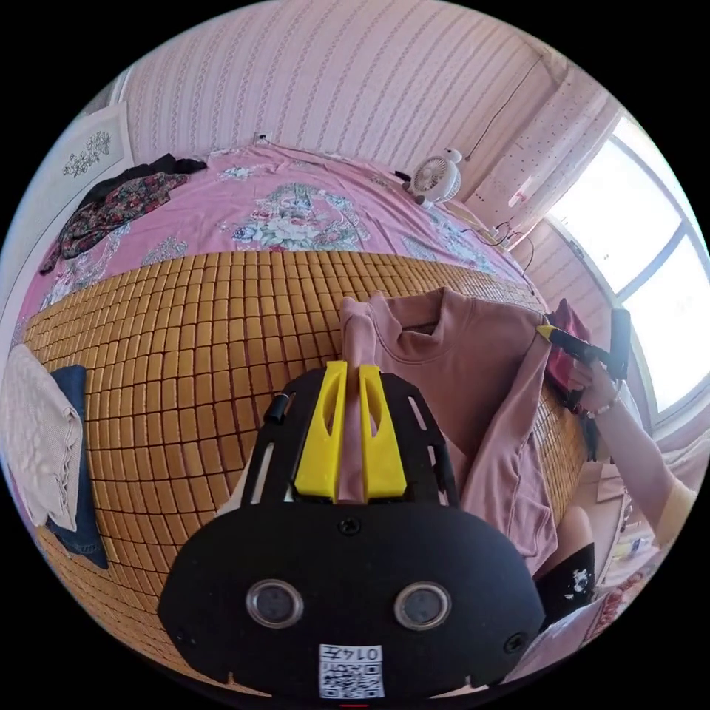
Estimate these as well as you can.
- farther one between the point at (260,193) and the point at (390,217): the point at (390,217)
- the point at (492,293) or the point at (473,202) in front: the point at (492,293)
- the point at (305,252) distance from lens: 436 mm
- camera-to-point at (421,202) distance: 853 mm
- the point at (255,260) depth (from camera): 376 mm
